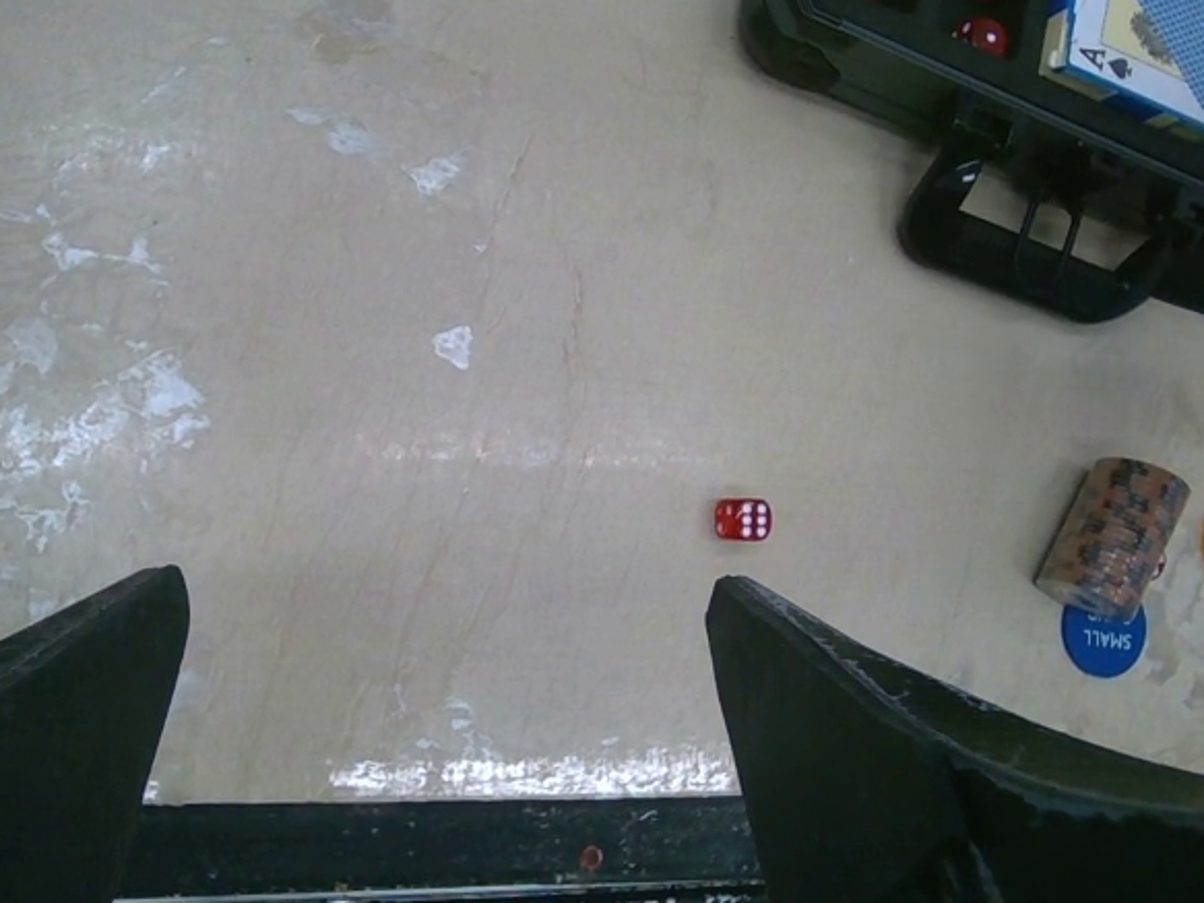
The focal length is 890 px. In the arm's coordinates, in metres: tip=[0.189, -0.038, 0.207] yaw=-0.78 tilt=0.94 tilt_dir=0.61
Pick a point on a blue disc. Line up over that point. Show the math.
Blue disc: pixel (1101, 641)
Spot straight below the gripper: (337, 542)
Error right in the image ≈ 0.371 m
Error up in the image ≈ -0.048 m
Image right, in the arm's axes = (cos(yaw), sin(yaw)) = (cos(-0.78), sin(-0.78)) = (0.711, -0.703)
Image up, in the arm's axes = (-sin(yaw), cos(yaw)) = (0.703, 0.711)
Move = error right · image right + error up · image up = 0.371 · (0.711, -0.703) + (-0.048) · (0.703, 0.711) = (0.230, -0.295) m
New position = tip + move = (0.189, -0.038) + (0.230, -0.295) = (0.419, -0.333) m
Length of the move = √(0.230² + (-0.295)²) = 0.374 m
Lined up to begin with (within 0.02 m)? 0.374 ≥ 0.02, so no
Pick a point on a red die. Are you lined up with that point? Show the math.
Red die: pixel (744, 513)
Spot straight below the gripper: (337, 542)
Error right in the image ≈ 0.167 m
Error up in the image ≈ 0.013 m
Image right, in the arm's axes = (cos(yaw), sin(yaw)) = (cos(-0.78), sin(-0.78)) = (0.711, -0.703)
Image up, in the arm's axes = (-sin(yaw), cos(yaw)) = (0.703, 0.711)
Move = error right · image right + error up · image up = 0.167 · (0.711, -0.703) + 0.013 · (0.703, 0.711) = (0.128, -0.108) m
New position = tip + move = (0.189, -0.038) + (0.128, -0.108) = (0.317, -0.146) m
Length of the move = √(0.128² + (-0.108)²) = 0.167 m
Lined up (within 0.02 m)? 0.167 ≥ 0.02, so no
